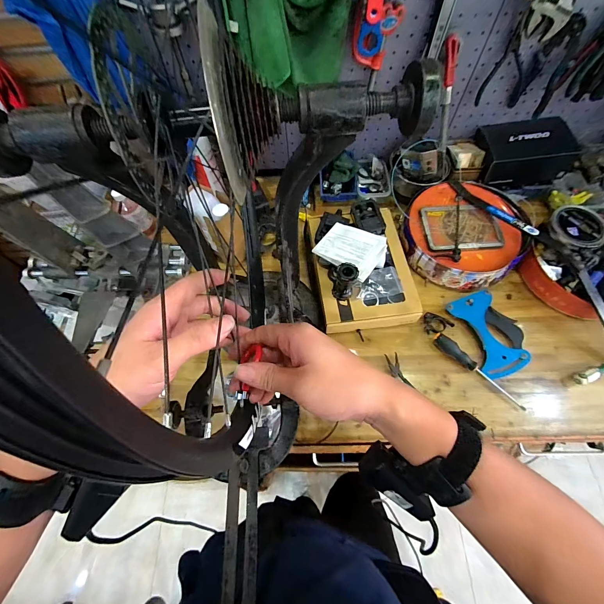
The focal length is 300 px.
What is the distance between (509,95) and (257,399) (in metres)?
0.943

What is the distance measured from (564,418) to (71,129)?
3.015 ft

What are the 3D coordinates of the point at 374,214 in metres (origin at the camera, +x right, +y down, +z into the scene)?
(0.186, -0.224, 0.761)

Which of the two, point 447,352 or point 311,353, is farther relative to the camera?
point 447,352

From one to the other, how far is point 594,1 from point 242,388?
3.175ft

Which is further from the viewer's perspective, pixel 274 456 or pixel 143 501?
pixel 143 501

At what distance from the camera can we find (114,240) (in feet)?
1.893

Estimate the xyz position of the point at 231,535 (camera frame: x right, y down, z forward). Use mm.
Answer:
(-62, 206, 261)

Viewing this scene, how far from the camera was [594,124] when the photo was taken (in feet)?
2.611

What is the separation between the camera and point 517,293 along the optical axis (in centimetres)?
74.0

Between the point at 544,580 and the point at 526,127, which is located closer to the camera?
the point at 544,580

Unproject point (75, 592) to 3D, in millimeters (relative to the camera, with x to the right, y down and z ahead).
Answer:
(-895, 1149, 1170)

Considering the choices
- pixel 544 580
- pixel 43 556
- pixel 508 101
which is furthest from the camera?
pixel 43 556

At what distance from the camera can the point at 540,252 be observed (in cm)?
76.1

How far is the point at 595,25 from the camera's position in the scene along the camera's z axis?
60.1 centimetres

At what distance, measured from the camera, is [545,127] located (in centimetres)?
74.8

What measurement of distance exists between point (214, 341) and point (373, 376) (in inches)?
5.03

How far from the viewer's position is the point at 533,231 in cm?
67.8

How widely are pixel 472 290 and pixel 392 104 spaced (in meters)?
0.608

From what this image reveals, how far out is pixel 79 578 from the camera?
46.98 inches

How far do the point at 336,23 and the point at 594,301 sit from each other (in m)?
0.781

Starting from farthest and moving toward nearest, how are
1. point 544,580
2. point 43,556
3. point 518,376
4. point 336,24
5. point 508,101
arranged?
1. point 43,556
2. point 508,101
3. point 518,376
4. point 336,24
5. point 544,580

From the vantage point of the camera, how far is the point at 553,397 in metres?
0.627
